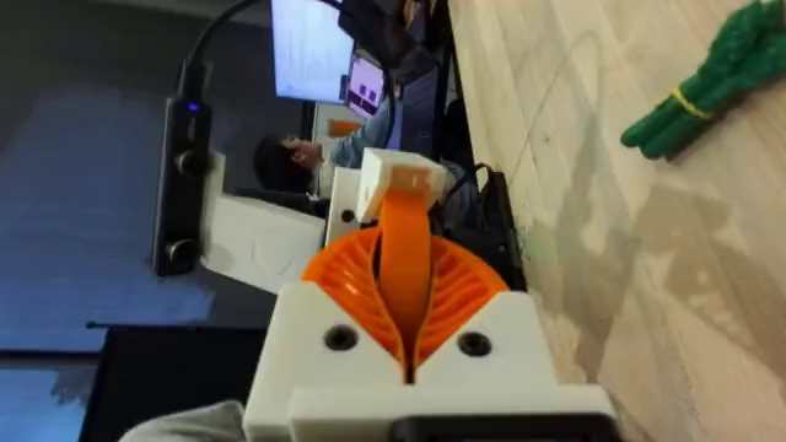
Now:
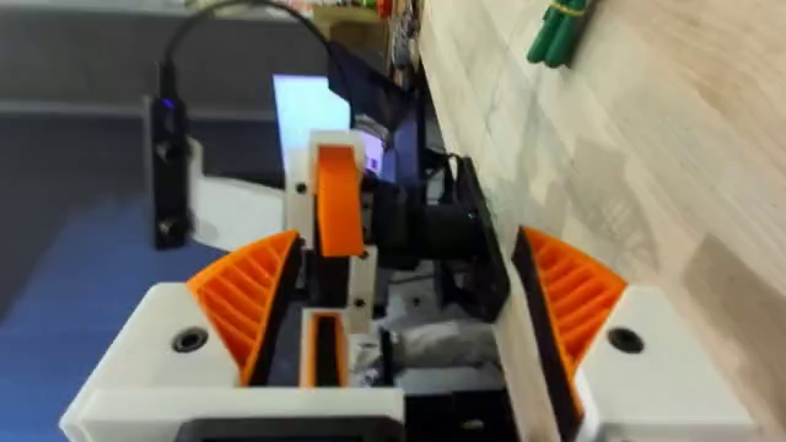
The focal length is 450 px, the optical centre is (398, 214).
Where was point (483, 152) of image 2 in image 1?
[521, 177]
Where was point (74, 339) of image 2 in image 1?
[44, 241]
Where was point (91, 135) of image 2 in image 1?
[55, 16]
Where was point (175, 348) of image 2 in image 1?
on the gripper
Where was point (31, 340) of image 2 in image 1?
out of view
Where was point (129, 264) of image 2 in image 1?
[101, 168]
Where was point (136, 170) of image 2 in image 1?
[108, 63]
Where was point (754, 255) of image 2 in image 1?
out of view
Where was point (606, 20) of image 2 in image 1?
[739, 135]
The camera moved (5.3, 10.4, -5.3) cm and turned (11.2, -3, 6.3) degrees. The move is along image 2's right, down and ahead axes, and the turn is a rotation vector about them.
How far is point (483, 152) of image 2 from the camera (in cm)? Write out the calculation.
Same point in image 1: (521, 177)
Lens distortion: small
Without the rotation = (521, 177) rotated by (-11.2, 3, -6.3) degrees = (547, 250)
Parallax in y = 250 - 152 = 98 px
Pixels from centre = 250 - 214 = 36 px
Depth = (focal length × move down - pixels from centre × move ahead) / parallax = (450 × 10.4 - 36 × (-5.3)) / 98 = (4680 - (-190.8)) / 98 = 4870.8 / 98 = 49.7 cm
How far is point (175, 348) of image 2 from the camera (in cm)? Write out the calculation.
Same point in image 1: it moves with the camera, so can't triangulate
Estimated depth ≈ 13.7 cm
